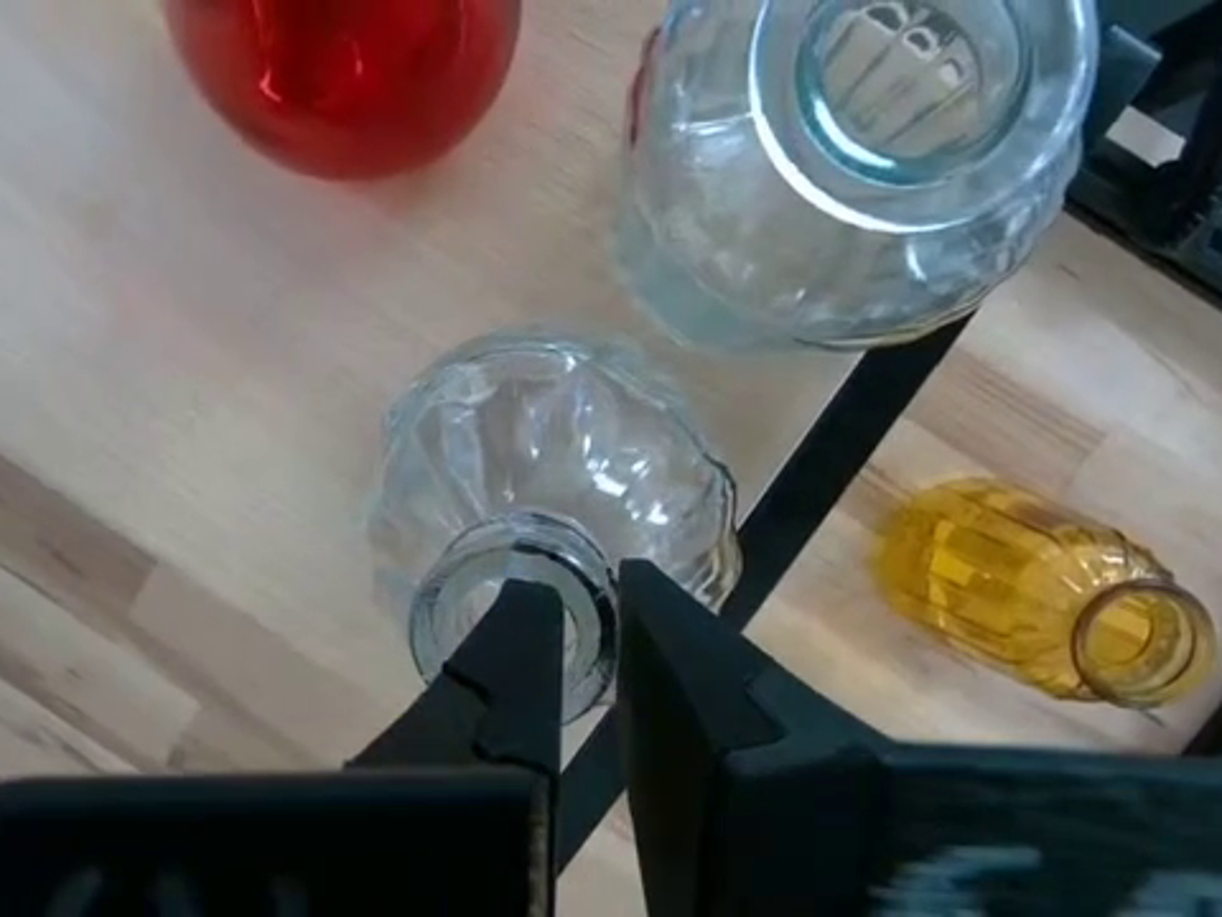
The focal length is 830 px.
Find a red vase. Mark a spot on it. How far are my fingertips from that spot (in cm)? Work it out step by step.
Where the fingertips would meet: pixel (585, 604), depth ≈ 10.9 cm
Red vase: pixel (350, 85), depth ≈ 15.1 cm
Ahead = object depth − fingertip depth = 15.1 − 10.9 = 4.2 cm
Right of the fingertips ≈ -3.9 cm
Down from the fingertips ≈ -8.7 cm
Distance = √(ahead² + right² + down²) = √(4.2² + (-3.9)² + (-8.7)²) = 10.4 cm
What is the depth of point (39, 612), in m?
0.37
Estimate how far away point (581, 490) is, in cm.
12.0
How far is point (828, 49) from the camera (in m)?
0.10
